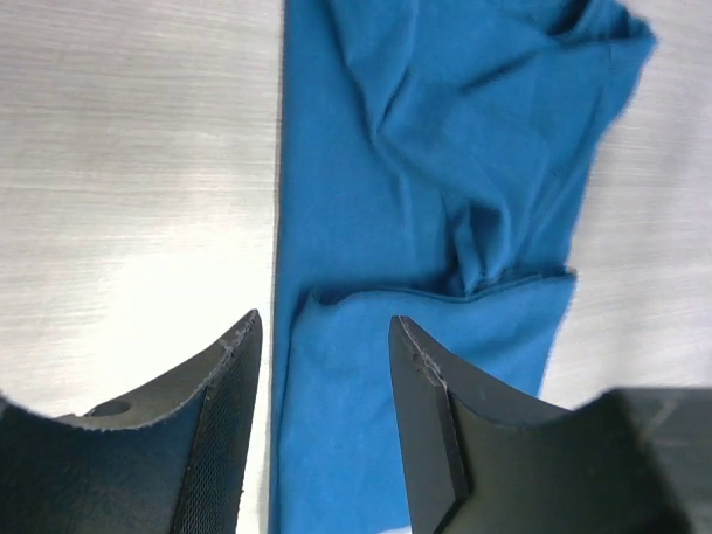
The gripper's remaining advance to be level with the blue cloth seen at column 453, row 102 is 6 inches.
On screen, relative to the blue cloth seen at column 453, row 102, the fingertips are lower.
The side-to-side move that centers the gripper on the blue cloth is 3 inches to the right.
